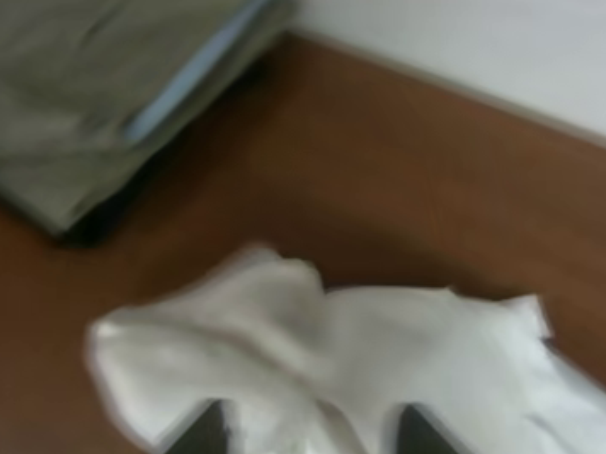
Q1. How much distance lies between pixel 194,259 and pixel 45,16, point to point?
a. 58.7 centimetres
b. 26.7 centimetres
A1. b

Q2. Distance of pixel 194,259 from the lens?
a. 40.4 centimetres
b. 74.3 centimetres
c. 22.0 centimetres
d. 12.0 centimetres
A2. a

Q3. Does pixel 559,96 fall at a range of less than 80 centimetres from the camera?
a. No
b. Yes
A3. b

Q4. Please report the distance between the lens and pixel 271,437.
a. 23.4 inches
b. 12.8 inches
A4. b

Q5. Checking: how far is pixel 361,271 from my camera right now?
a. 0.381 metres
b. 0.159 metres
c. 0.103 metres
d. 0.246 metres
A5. a

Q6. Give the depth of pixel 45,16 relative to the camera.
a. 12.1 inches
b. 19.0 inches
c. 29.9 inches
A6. b

